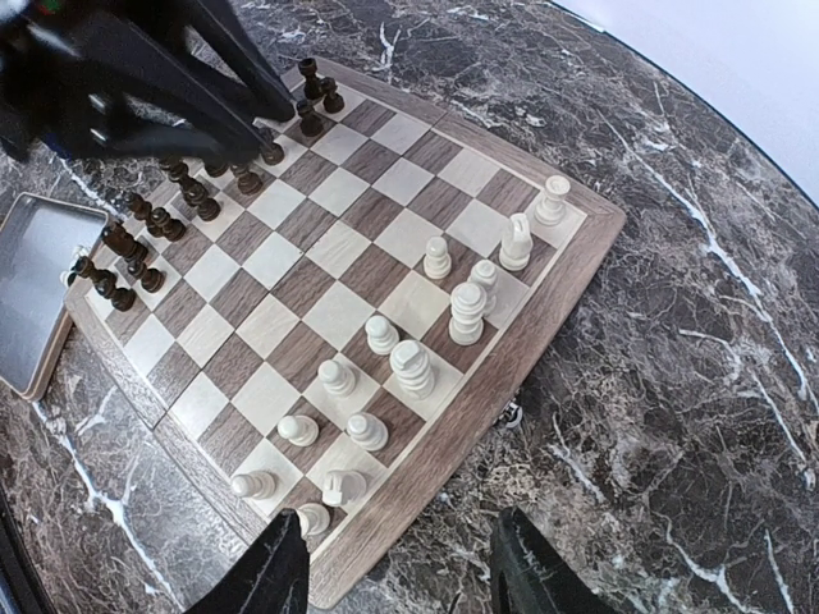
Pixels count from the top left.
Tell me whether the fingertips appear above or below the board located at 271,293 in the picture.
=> The fingertips appear below the board located at 271,293 in the picture.
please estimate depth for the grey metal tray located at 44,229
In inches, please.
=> 12.8 in, roughly.
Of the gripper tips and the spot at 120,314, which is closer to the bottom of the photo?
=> The gripper tips are closer to the bottom edge than the spot at 120,314.
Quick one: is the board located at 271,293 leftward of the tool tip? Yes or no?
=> yes
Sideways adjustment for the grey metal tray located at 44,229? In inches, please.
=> 13.5 in left.
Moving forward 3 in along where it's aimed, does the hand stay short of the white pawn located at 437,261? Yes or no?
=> yes
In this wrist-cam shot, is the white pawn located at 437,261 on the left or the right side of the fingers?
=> That's right.
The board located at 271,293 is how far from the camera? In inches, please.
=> Around 9.8 in.
